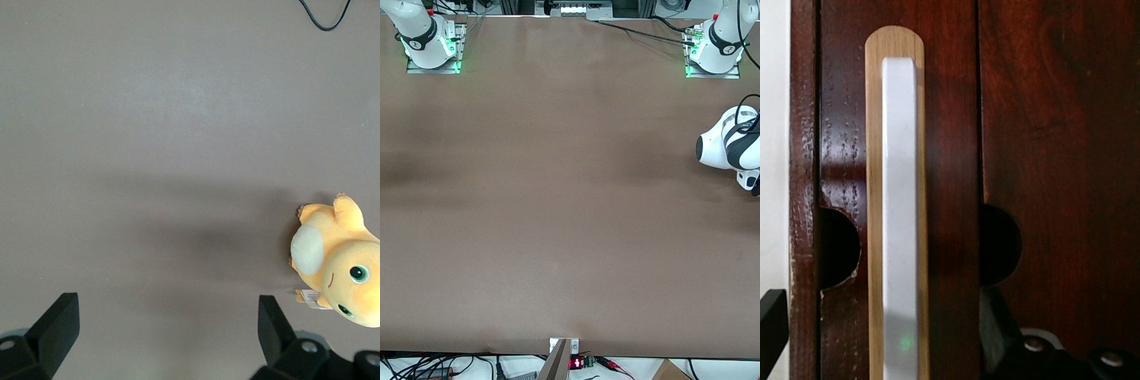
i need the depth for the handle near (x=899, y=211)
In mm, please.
Approx. 157mm
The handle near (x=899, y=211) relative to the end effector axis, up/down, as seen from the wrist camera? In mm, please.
31mm up
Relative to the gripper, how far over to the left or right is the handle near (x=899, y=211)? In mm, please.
9mm right
